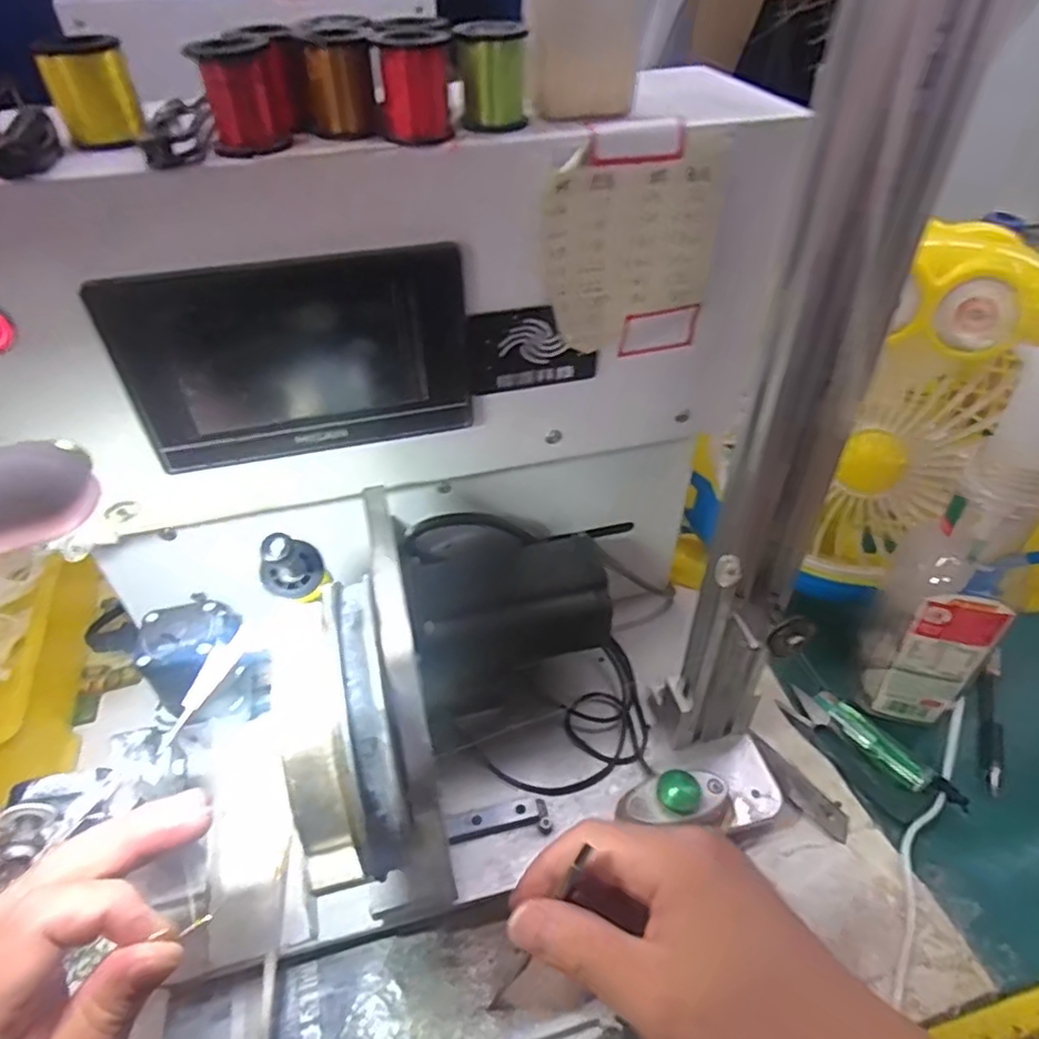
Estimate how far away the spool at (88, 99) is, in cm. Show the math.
Edge pixels: (72, 35), (110, 148)
Real size across the line of sight: about 4.0 cm
Size in pixels = sqrt((110 - 72)^2 + (148 - 35)^2) = 119 px
Focal length: about 680 px
Depth = focal length * real size / size in pixels = 680 * 4.0 / 119 = 22.9 cm
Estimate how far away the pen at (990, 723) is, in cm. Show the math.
Edge pixels: (992, 653), (995, 797)
Real size across the line of sight: about 9.4 cm
Size in pixels = sqrt((995 - 992)^2 + (797 - 653)^2) = 144 px
Depth = focal length * real size / size in pixels = 680 * 9.4 / 144 = 44.4 cm
